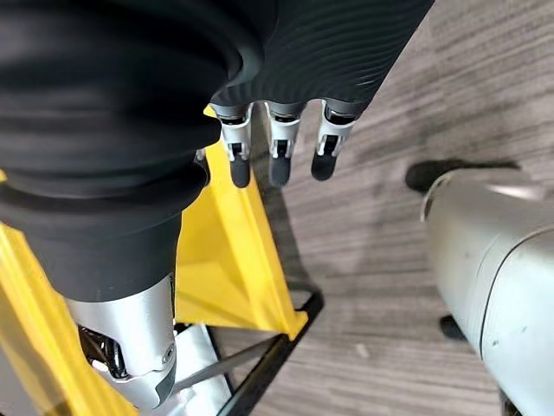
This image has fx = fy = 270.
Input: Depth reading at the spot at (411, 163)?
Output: 52.4 cm.
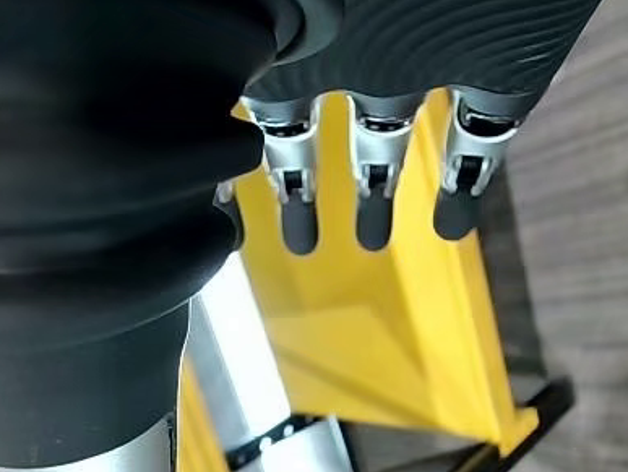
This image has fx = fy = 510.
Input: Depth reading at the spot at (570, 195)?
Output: 59.9 cm.
